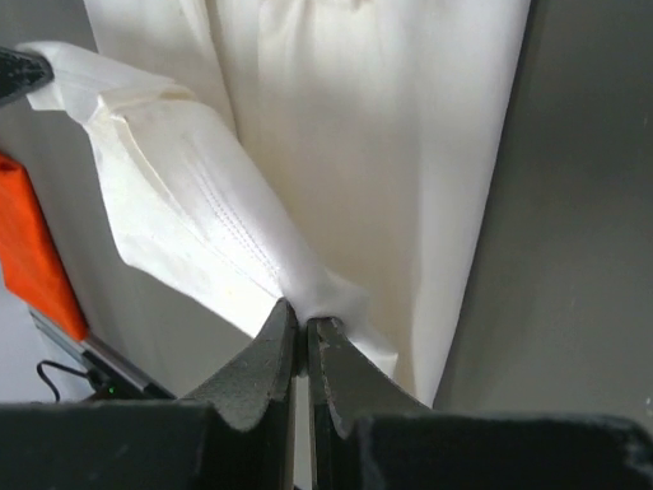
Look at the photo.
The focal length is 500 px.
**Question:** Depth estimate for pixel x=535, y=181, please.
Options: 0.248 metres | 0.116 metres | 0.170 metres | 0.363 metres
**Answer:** 0.170 metres

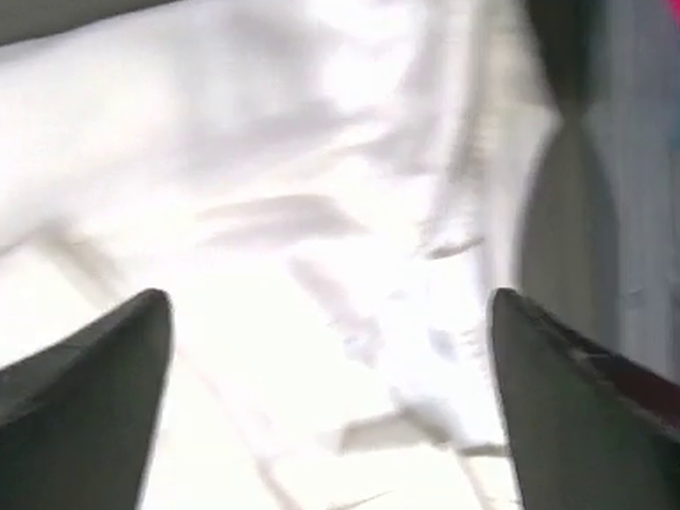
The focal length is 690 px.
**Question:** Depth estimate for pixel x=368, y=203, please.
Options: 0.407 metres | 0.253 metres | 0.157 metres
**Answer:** 0.253 metres

